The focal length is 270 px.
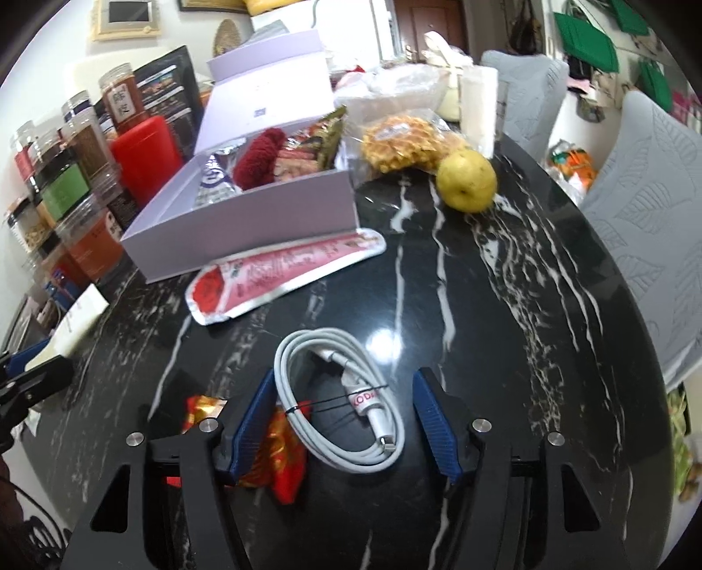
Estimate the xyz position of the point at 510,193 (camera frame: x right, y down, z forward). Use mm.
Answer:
(173, -111, 230)

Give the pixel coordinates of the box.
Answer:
(246, 219)

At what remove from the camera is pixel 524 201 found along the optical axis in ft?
0.719

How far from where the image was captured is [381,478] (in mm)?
103

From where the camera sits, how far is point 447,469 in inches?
2.53

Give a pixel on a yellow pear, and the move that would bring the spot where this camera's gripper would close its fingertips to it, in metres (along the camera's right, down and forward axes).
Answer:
[467,180], offset (0.093, -0.128, 0.049)

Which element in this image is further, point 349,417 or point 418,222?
point 418,222

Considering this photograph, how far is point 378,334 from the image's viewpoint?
0.153 metres

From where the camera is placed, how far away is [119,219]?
27.6cm

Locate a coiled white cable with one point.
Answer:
(342, 408)

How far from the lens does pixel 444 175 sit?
7.56 inches

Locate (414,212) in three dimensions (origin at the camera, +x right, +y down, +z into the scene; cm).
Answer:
(6.1, -7.6, 22.3)

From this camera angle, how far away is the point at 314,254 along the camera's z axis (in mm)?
192

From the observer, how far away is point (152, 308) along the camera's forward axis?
202mm

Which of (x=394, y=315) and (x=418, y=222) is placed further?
(x=418, y=222)

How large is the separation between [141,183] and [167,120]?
0.145 meters

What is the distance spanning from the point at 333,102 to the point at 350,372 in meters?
0.358

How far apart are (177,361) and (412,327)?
0.524ft

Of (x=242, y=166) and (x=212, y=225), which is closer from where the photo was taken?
(x=212, y=225)

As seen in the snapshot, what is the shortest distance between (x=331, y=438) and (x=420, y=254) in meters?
0.136
